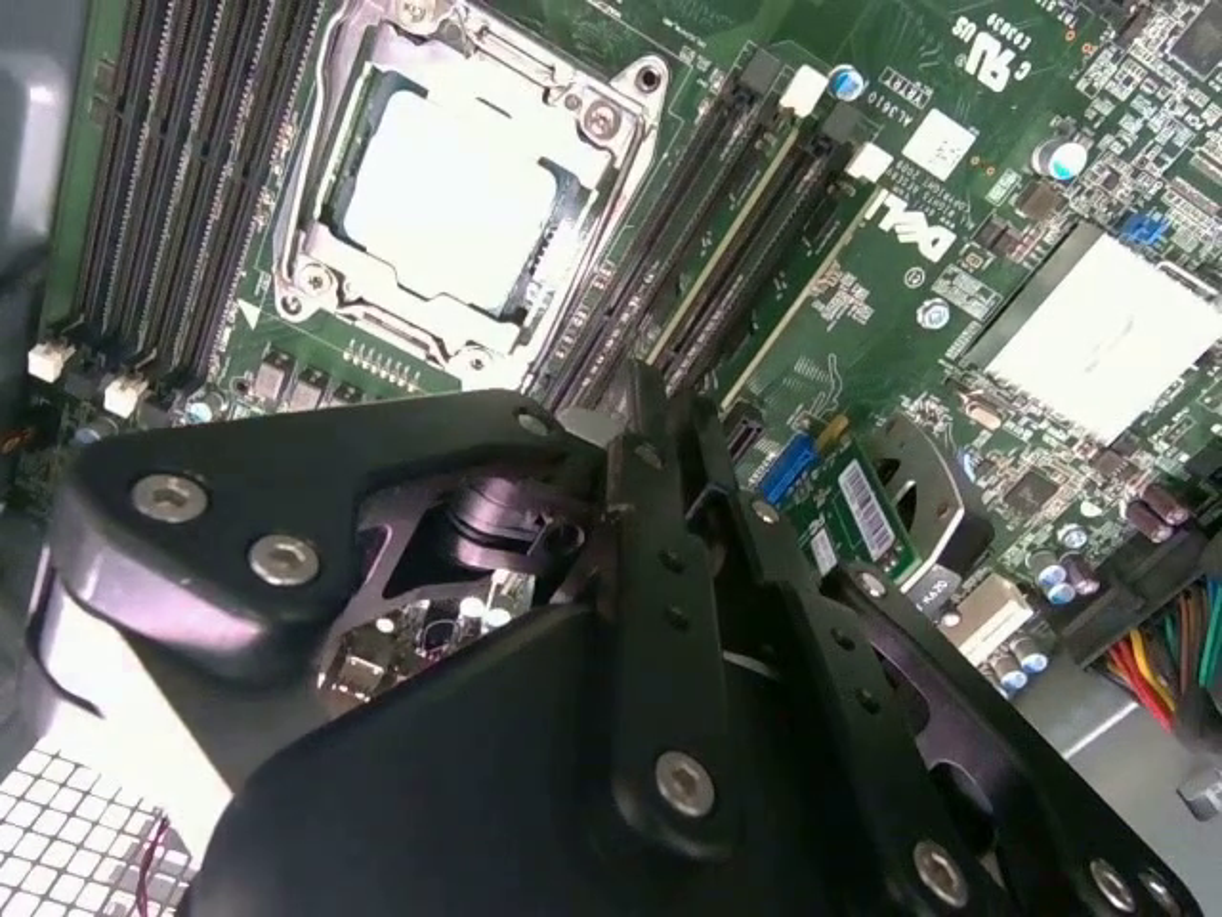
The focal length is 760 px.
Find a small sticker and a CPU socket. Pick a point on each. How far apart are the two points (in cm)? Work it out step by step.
Small sticker: at (940, 144), depth ≈ 17.6 cm
CPU socket: at (464, 180), depth ≈ 17.9 cm
Gap across the image ≈ 11.2 cm
Depth gap = 17.9 − 17.6 = 0.3 cm
Straight-line distance = √(gap across the image² + depth gap²) = √(11.2² + 0.3²) = 11.2 cm
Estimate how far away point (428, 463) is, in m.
0.097
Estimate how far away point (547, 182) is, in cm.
17.9
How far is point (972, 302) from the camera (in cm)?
19.5
